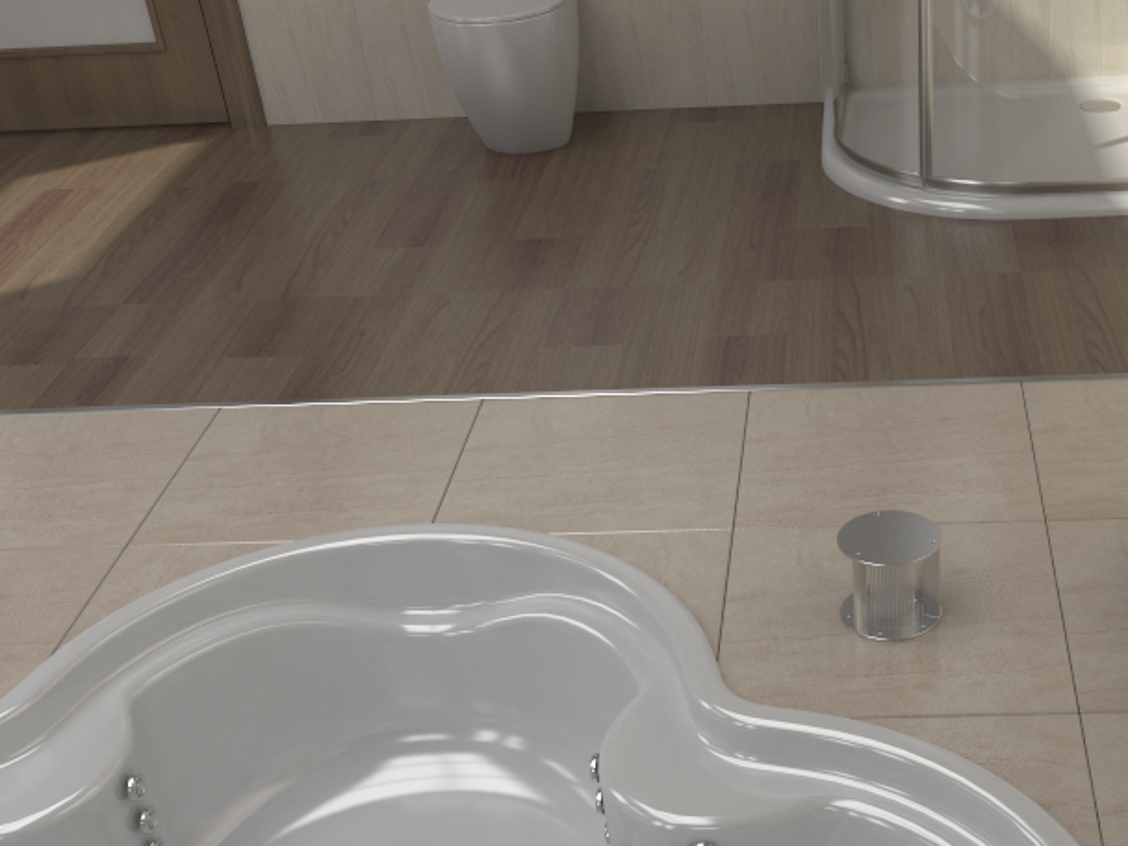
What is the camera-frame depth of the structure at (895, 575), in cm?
239.1
